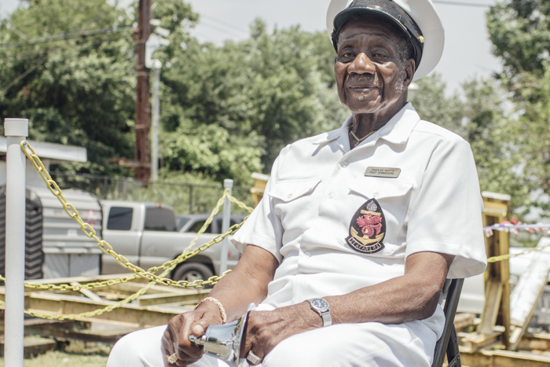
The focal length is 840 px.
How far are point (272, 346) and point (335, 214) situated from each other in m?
0.53

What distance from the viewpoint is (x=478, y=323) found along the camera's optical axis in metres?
8.66

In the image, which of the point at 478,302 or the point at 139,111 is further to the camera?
the point at 139,111

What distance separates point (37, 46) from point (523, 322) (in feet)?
98.4

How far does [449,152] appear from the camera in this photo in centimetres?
241

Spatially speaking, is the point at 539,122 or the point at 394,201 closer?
the point at 394,201

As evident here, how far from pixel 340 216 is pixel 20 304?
3.04ft

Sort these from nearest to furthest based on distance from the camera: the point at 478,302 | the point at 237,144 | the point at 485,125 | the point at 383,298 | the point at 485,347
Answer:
1. the point at 383,298
2. the point at 485,347
3. the point at 478,302
4. the point at 485,125
5. the point at 237,144

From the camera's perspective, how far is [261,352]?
81.5 inches

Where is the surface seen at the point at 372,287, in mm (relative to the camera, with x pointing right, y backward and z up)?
(262, -2209, -277)

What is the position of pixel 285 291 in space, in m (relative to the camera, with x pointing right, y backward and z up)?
(0.03, -2.39, -0.31)

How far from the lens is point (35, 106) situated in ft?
108

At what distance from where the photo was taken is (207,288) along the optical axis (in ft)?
35.4

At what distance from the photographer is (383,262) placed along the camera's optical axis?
7.81 ft

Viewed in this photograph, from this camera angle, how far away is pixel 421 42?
2.63 meters

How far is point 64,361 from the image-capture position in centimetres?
896

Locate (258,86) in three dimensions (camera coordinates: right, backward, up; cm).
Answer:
(-67, -3730, 422)

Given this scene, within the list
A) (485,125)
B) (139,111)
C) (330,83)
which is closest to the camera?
(139,111)

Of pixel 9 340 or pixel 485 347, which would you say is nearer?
pixel 9 340

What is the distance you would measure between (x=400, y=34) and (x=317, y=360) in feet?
3.64

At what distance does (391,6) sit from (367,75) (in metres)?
0.22

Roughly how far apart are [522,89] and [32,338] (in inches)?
553

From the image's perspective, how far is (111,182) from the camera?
83.3 ft
